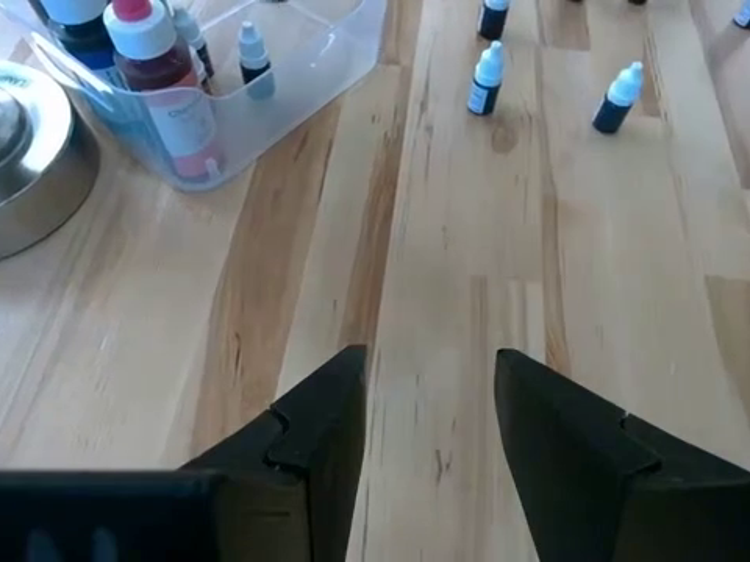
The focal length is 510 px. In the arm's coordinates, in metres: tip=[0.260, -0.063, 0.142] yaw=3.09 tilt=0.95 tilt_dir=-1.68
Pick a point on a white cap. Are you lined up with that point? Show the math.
White cap: at (628, 85)
Going straight down, the gripper lands at: (393, 506)
Offset right in the image ≈ 0.142 m
Offset up in the image ≈ 0.238 m
Image right, in the arm's axes = (cos(yaw), sin(yaw)) = (cos(3.09), sin(3.09)) = (-0.999, 0.052)
Image up, in the arm's axes = (-sin(yaw), cos(yaw)) = (-0.052, -0.999)
Move = offset right × image right + offset up × image up = 0.142 × (-0.999, 0.052) + 0.238 × (-0.052, -0.999) = (-0.154, -0.230) m
New position = tip + move = (0.260, -0.063) + (-0.154, -0.230) = (0.106, -0.293) m
Distance to move = √((-0.154)² + (-0.230)²) = 0.277 m
Lined up (within 0.02 m)? 0.277 ≥ 0.02, so no
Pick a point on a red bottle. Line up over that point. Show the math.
Red bottle: at (152, 56)
Going straight down, the gripper lands at: (393, 506)
Offset right in the image ≈ -0.119 m
Offset up in the image ≈ 0.167 m
Image right, in the arm's axes = (cos(yaw), sin(yaw)) = (cos(3.09), sin(3.09)) = (-0.999, 0.052)
Image up, in the arm's axes = (-sin(yaw), cos(yaw)) = (-0.052, -0.999)
Move = offset right × image right + offset up × image up = -0.119 × (-0.999, 0.052) + 0.167 × (-0.052, -0.999) = (0.110, -0.173) m
New position = tip + move = (0.260, -0.063) + (0.110, -0.173) = (0.370, -0.236) m
Distance to move = √(0.110² + (-0.173)²) = 0.205 m
Lined up to begin with (within 0.02 m)? 0.205 ≥ 0.02, so no
